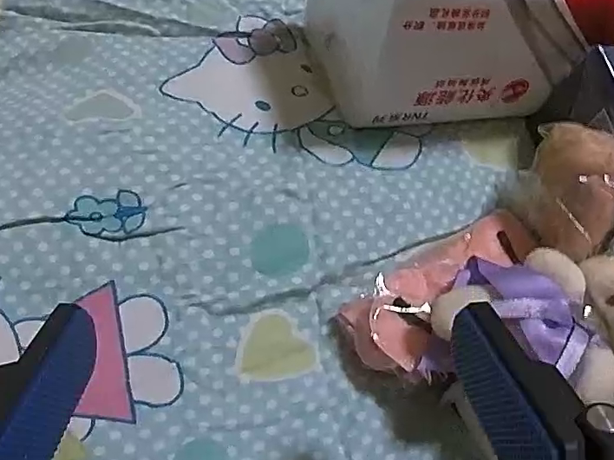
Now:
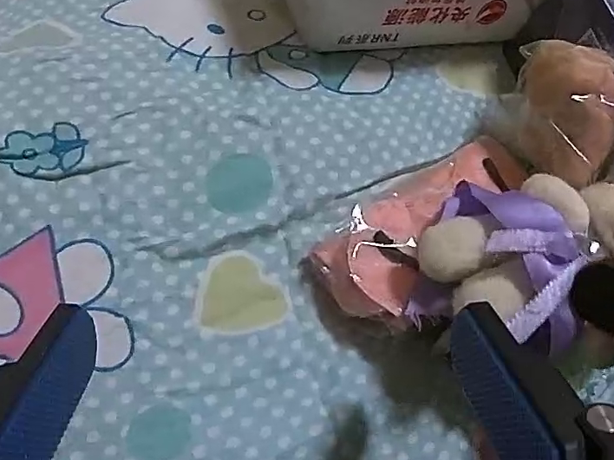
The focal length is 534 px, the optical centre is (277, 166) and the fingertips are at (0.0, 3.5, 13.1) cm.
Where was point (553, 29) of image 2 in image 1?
[572, 106]
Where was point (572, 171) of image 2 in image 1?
[574, 245]
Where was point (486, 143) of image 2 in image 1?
[502, 216]
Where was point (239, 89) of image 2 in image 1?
[282, 164]
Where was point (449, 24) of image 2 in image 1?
[475, 103]
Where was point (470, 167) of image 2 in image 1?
[484, 240]
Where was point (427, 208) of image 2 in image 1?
[442, 276]
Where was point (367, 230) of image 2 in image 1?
[388, 296]
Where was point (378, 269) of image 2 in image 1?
[395, 330]
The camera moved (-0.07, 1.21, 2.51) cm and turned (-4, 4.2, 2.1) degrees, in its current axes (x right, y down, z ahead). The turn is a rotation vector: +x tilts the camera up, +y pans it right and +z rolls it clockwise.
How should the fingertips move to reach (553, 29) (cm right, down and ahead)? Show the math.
Match in image 1: (572, 106)
Lens distortion: too large to triangulate
Depth by eye ~ 21.3 cm
Right of the camera ~ 12.5 cm
Down from the camera ~ -6.2 cm
Offset = (right, down, depth) - fingertips = (12.5, -6.2, 21.3) - (0.0, 3.5, 13.1) = (12.5, -9.7, 8.2) cm
Between the fingers? no
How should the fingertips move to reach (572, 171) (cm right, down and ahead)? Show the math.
Match in image 1: (574, 245)
Lens distortion: too large to triangulate
Depth by eye ~ 16.7 cm
Right of the camera ~ 10.4 cm
Down from the camera ~ 0.1 cm
Offset = (right, down, depth) - fingertips = (10.4, 0.1, 16.7) - (0.0, 3.5, 13.1) = (10.4, -3.4, 3.6) cm
Between the fingers? no
